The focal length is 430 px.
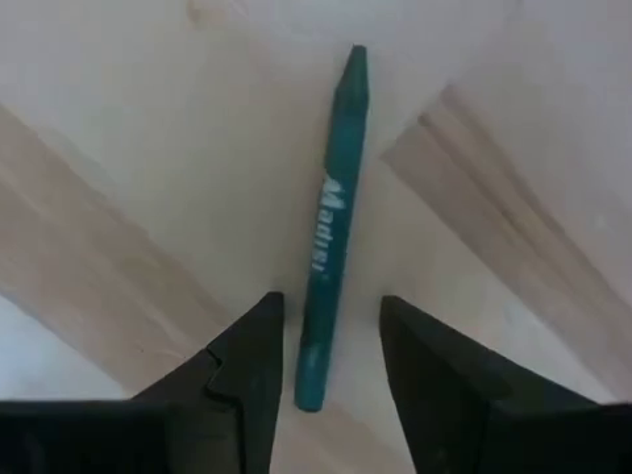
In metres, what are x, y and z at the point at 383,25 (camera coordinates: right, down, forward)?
(0.014, -0.044, 0.091)

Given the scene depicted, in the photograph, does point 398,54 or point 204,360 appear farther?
point 398,54

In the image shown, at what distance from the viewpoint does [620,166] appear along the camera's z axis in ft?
0.339

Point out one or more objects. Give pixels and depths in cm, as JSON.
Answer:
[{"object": "green pencil", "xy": [328, 237], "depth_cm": 9.8}]

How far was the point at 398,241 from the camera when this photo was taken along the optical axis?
0.105m

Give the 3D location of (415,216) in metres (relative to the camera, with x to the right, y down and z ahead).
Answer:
(0.023, -0.005, 0.103)

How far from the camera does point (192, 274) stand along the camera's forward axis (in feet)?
0.341

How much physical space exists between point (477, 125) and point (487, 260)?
0.033 m

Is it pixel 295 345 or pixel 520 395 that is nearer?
pixel 520 395

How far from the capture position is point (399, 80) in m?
0.094

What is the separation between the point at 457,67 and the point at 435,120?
0.46 inches

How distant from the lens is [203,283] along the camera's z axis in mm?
105

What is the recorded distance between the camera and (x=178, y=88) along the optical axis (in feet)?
0.301

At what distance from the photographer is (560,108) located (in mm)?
99

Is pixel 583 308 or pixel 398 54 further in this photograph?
pixel 583 308

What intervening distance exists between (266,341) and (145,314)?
4.3 cm

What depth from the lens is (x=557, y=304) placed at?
0.113m

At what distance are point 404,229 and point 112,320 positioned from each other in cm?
7.6
